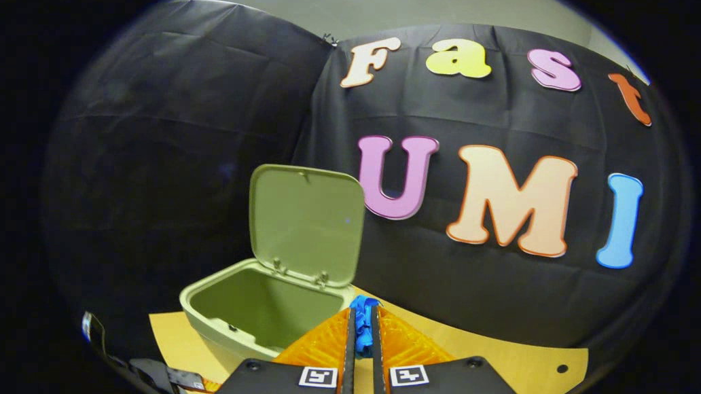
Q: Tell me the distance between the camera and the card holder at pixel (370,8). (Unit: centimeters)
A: no card holder in this image
Q: What distance is the green bin at pixel (248,313) from the camera at, in centimeters?
A: 31.9 cm
Q: Give me the direct distance from the spot at pixel (517,139) to the spot at pixel (238,278). (Unit: centimeters)
A: 74.1 cm
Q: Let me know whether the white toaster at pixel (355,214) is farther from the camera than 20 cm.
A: no white toaster visible
